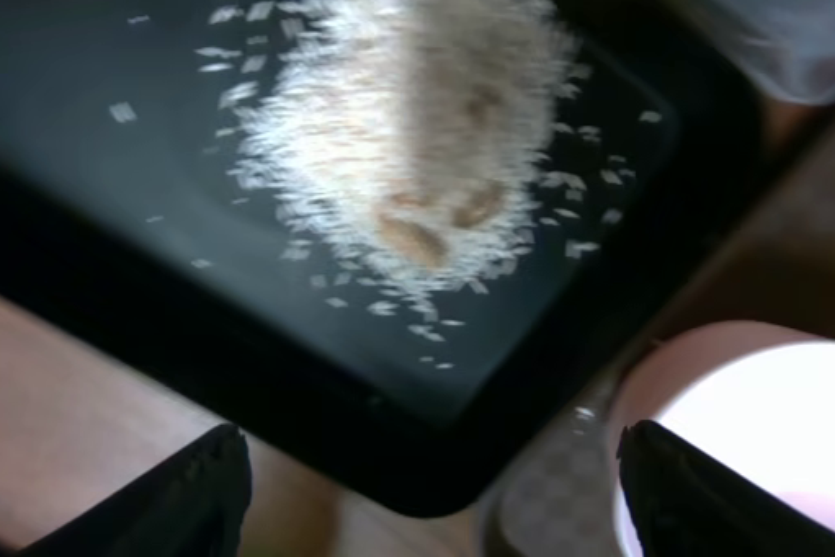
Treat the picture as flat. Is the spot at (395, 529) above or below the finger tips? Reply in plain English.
In the picture, the spot at (395, 529) is below the finger tips.
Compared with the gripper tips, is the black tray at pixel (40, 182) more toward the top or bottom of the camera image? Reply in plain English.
The black tray at pixel (40, 182) is nearer the top of the camera image than the gripper tips.
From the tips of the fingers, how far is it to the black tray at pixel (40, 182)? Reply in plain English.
The distance from the fingertips to the black tray at pixel (40, 182) is 0.185 metres.
